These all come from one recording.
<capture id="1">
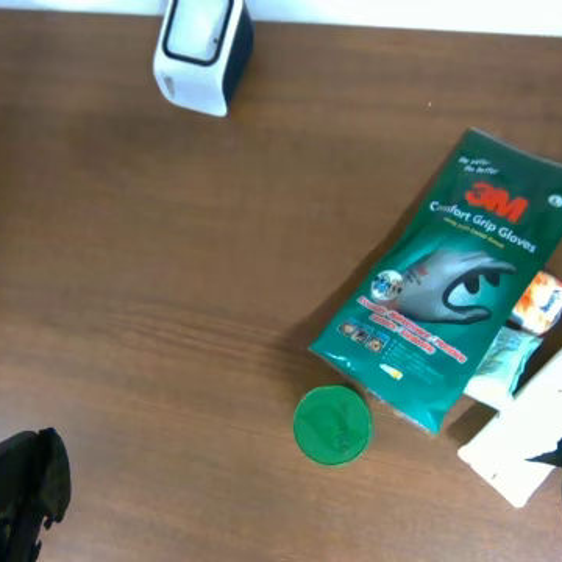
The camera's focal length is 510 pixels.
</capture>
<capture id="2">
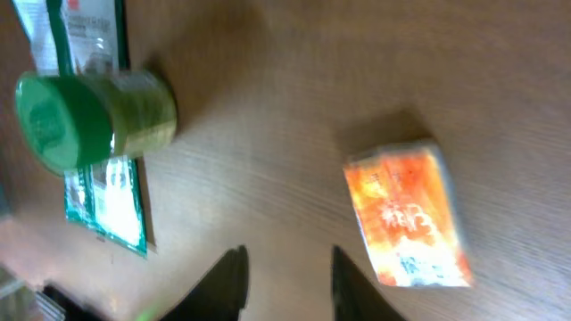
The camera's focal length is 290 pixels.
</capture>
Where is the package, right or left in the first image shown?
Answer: Right
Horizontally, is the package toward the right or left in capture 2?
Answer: Right
